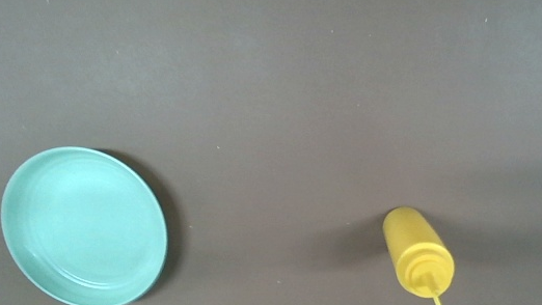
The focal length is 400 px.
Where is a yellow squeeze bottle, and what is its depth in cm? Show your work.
Position in the image: (423, 260)
Opposite edges: (410, 292), (453, 263)
Size in the image = √((453 − 410)² + (292 − 263)²) = 52 px
Physical size ≈ 4.3 cm
Depth = focal length × physical size / size in the image = 400 × 4.3 / 52 = 33.1 cm
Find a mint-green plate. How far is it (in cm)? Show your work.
Position in the image: (83, 224)
Opposite edges: (2, 228), (165, 228)
Size in the image = 165 − 2 = 163 px
Physical size ≈ 19.6 cm
Depth = focal length × physical size / size in the image = 400 × 19.6 / 163 = 48.1 cm
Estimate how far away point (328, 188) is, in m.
0.461
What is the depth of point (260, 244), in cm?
48.2
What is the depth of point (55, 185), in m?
0.472
